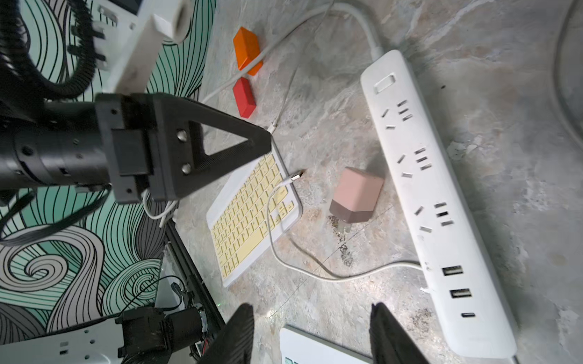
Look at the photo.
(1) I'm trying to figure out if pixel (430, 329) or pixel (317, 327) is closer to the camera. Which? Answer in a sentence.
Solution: Pixel (430, 329) is closer.
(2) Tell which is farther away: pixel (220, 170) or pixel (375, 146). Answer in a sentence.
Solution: Pixel (375, 146) is more distant.
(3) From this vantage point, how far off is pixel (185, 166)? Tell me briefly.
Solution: 181 millimetres or so.
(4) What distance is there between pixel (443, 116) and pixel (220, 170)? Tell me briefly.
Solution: Roughly 184 millimetres.
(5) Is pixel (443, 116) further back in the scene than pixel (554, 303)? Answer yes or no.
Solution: Yes
